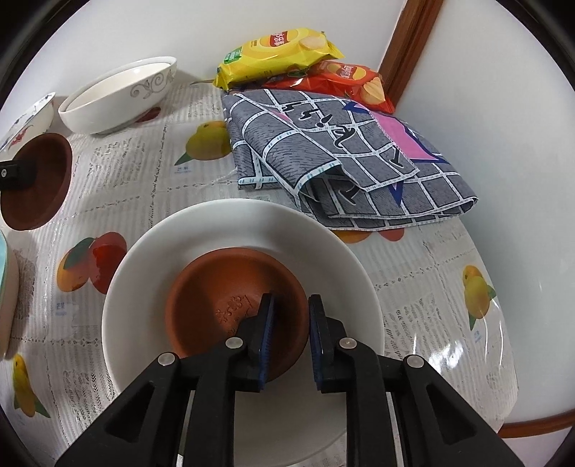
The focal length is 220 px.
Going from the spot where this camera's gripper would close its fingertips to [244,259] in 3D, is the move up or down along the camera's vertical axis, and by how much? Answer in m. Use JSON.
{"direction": "up", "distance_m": 0.029}

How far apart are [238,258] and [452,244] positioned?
0.778ft

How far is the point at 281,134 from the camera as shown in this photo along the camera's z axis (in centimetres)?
13.7

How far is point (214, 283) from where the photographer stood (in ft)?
0.377

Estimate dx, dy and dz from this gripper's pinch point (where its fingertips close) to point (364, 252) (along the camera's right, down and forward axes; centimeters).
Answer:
(5.9, -3.1, 4.9)

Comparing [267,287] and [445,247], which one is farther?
[445,247]

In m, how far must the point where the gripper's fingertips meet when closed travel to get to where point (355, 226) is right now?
0.084

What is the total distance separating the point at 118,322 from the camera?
6.9 cm

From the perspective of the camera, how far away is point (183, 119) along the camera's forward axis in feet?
0.752

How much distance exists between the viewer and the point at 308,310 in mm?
107

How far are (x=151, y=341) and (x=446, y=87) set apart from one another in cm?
55.9

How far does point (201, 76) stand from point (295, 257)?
0.416 meters

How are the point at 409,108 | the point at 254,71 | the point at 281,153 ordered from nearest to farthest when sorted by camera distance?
the point at 281,153, the point at 254,71, the point at 409,108

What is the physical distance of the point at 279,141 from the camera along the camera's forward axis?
13.4 cm

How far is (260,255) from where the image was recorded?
0.376 feet

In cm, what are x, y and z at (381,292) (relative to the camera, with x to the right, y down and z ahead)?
(7.1, 3.8, 16.3)

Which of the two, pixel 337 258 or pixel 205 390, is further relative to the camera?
pixel 337 258

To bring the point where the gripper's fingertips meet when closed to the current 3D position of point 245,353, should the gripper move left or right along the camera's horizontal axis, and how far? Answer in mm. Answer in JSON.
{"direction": "left", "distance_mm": 18}

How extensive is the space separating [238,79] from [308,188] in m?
0.233

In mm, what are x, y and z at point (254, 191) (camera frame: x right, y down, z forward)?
(-32, -46, 183)

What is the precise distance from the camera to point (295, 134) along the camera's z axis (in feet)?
0.447

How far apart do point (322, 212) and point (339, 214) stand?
0.013 m

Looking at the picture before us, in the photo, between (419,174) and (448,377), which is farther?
(419,174)

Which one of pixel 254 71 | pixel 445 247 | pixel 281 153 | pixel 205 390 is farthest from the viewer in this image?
pixel 254 71

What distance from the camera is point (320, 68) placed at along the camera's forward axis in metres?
0.263

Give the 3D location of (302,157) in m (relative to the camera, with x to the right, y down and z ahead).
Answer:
(0.006, -0.051, 0.123)

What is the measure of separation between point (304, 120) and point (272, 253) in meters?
0.159
